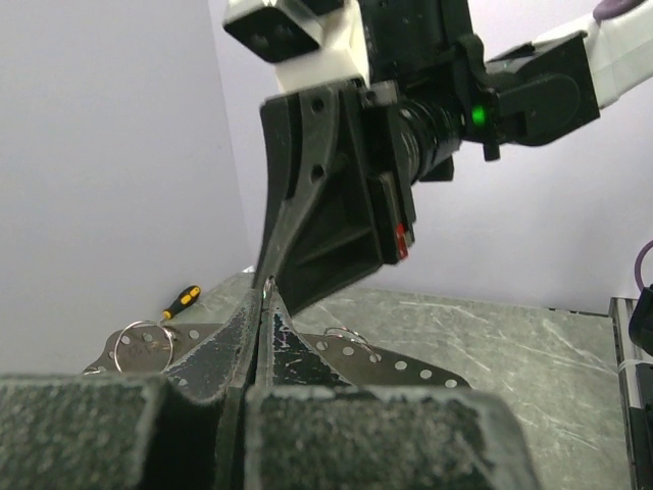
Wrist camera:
[request] Is the surface at <470, 282> less than 50 centimeters away from where the picture was taken?
1. No
2. Yes
[reply] 1
[request] Tell me: the surface at <260, 68> or the surface at <570, 411>, which is nearer the camera?
1. the surface at <260, 68>
2. the surface at <570, 411>
[reply] 2
[request] Is it the surface at <528, 93> or the surface at <380, 103> that's closer to the camera?
1. the surface at <528, 93>
2. the surface at <380, 103>
[reply] 2
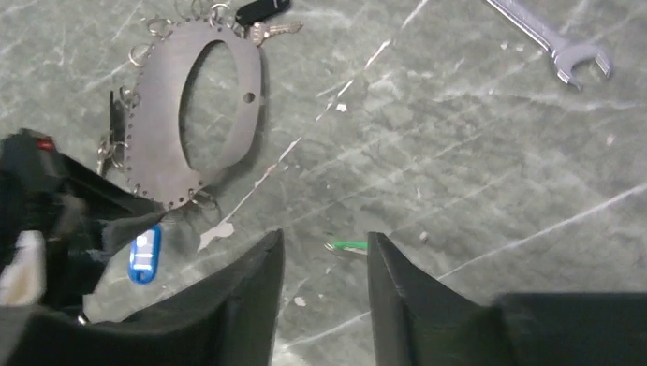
[request] Is the surface at <326, 260> less than 20 centimeters away from where the picture was taken?
1. No
2. Yes
[reply] 1
[request] Tell me: the surface at <410, 219> or the surface at <303, 109>, which is nearer the camera?
1. the surface at <410, 219>
2. the surface at <303, 109>
[reply] 1
[request] Is it the surface at <344, 346> or the surface at <299, 79> that's closer to the camera?
1. the surface at <299, 79>
2. the surface at <344, 346>
[reply] 2
